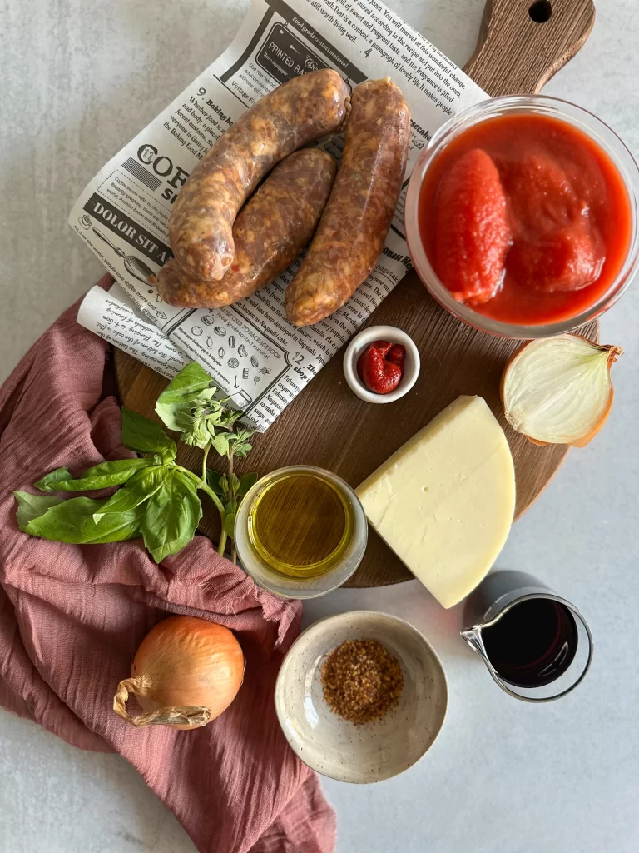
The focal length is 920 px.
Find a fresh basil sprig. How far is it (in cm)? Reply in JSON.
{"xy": [151, 477], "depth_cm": 53.9}
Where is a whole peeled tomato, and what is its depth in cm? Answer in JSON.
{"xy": [472, 228], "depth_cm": 48.8}
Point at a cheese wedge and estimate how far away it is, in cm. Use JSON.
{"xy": [447, 499], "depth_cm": 56.2}
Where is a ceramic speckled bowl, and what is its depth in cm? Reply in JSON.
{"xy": [369, 738], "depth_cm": 59.6}
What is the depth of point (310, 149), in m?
0.56
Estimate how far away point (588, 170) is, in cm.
50.2
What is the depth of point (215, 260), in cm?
51.0
